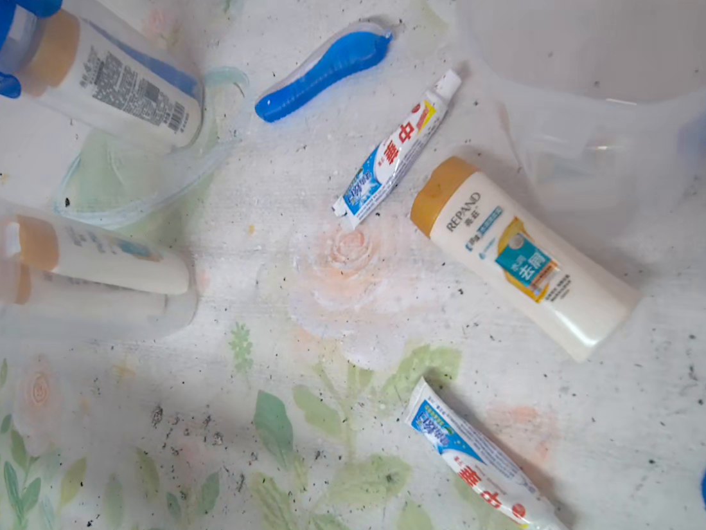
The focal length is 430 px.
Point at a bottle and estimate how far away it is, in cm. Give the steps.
Position in the image: (474, 221)
Edge pixels: (424, 185), (612, 330)
Size in the image = sqrt((612 - 424)^2 + (330 - 185)^2) = 237 px
Actual size ≈ 11.8 cm
Depth = focal length * actual size / size in the image = 430 * 11.8 / 237 = 21.4 cm
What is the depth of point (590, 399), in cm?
21.9
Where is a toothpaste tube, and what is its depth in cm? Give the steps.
Position in the image: (466, 449)
Edge pixels: (473, 489), (504, 454)
Size in the image = sqrt((504 - 473)^2 + (489 - 454)^2) = 47 px
Actual size ≈ 2.4 cm
Depth = focal length * actual size / size in the image = 430 * 2.4 / 47 = 22.0 cm
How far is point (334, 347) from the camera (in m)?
0.289
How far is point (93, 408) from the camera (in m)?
0.406
